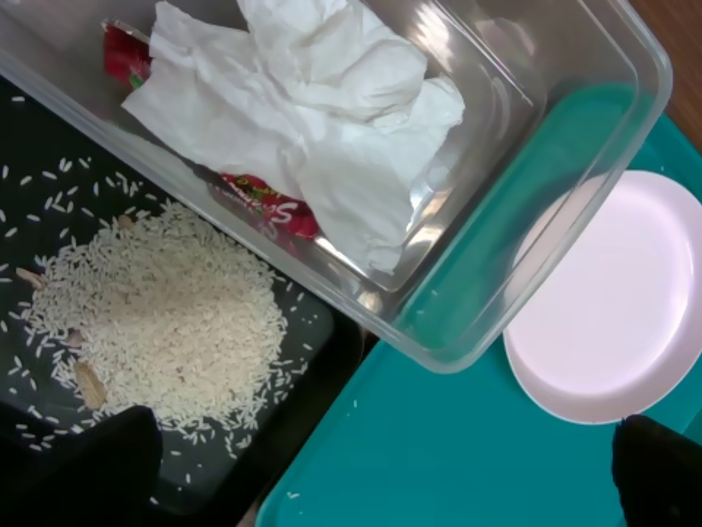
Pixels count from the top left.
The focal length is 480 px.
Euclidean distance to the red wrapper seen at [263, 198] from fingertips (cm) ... 18.2
